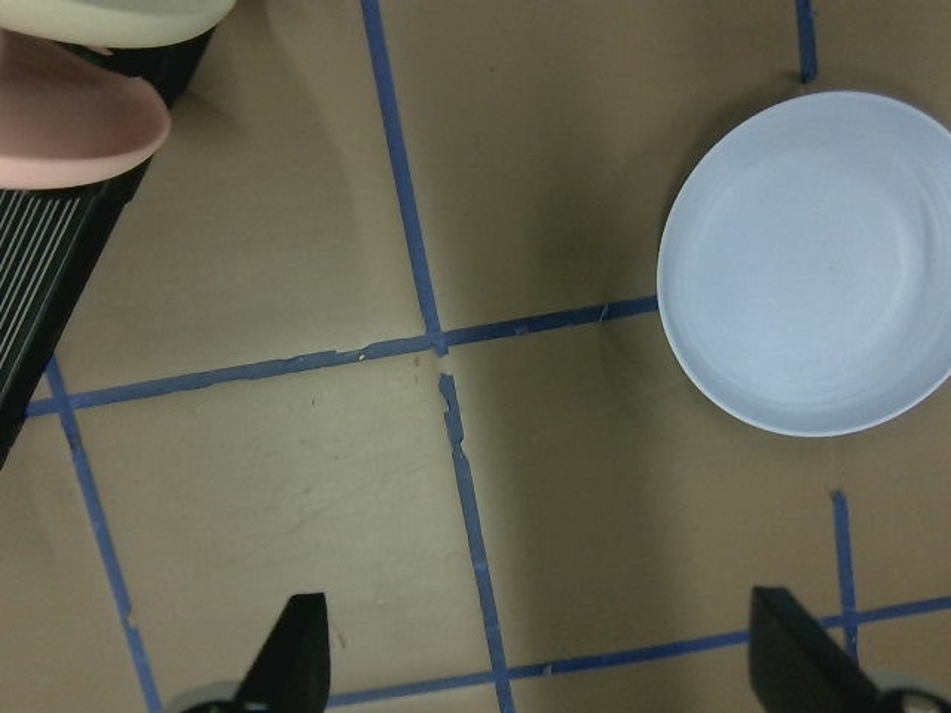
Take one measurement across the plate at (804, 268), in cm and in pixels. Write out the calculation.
True span ≈ 19.5 cm
Edges: (804, 97), (804, 435)
Span in pixels = 435 − 97 = 338 px
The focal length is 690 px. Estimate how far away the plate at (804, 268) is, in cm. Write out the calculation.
Distance = focal length × true span / span in pixels = 690 × 19.5 / 338 = 39.8 cm
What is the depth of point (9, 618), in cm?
45.8
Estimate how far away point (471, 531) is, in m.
0.451
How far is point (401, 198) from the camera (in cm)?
41.1
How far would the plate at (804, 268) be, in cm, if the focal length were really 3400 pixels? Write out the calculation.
Distance = focal length × true span / span in pixels = 3400 × 19.5 / 338 = 196.2 cm
